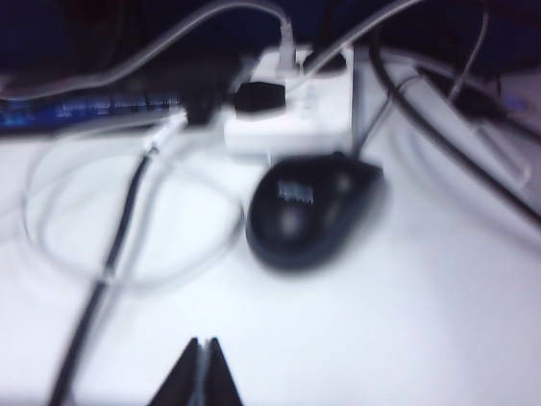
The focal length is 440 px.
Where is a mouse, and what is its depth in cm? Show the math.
Location: (309, 199)
Endpoints: (264, 176), (348, 232)
Size in the image = √((348 - 264)² + (232 - 176)²) = 101 px
Physical size ≈ 5.5 cm
Distance = focal length · physical size / size in the image = 440 · 5.5 / 101 = 24.0 cm
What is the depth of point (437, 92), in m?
0.39
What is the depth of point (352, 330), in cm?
19.3
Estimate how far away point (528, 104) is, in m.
0.49
